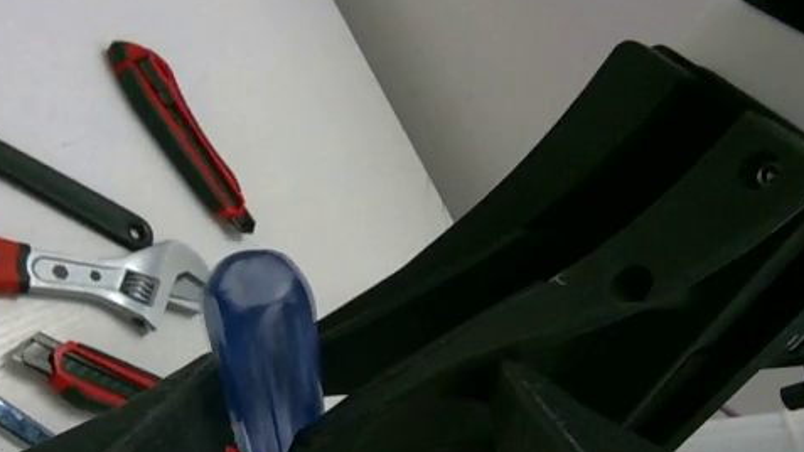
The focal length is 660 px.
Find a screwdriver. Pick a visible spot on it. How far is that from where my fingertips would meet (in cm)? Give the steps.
Where the fingertips would meet: pixel (359, 368), depth ≈ 14.9 cm
Screwdriver: pixel (258, 302), depth ≈ 11.0 cm
Ahead = object depth - fingertip depth = 11.0 - 14.9 = -3.9 cm
Right of the fingertips ≈ -1.5 cm
Down from the fingertips ≈ -1.5 cm
Distance = √(ahead² + right² + down²) = √((-3.9)² + (-1.5)² + (-1.5)²) = 4.4 cm
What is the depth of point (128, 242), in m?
0.420
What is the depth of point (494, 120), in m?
0.758
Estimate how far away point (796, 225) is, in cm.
12.8
